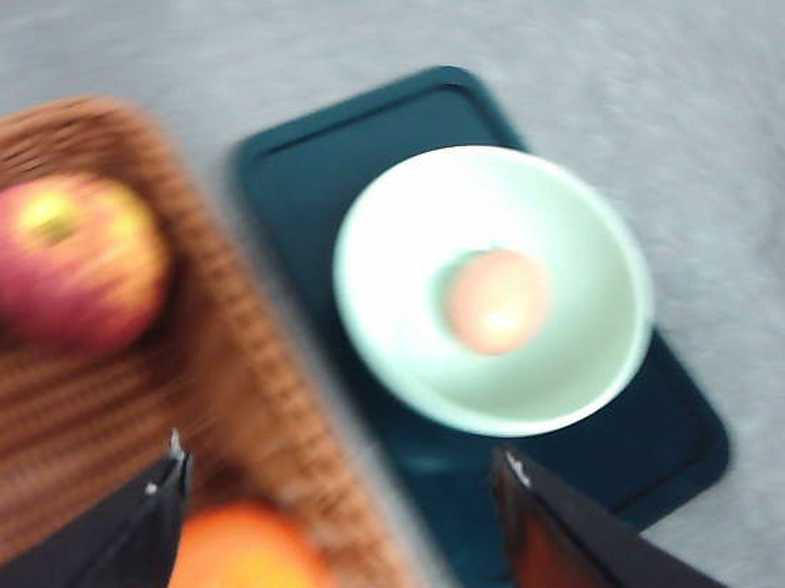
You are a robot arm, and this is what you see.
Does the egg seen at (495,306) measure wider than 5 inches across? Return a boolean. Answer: false
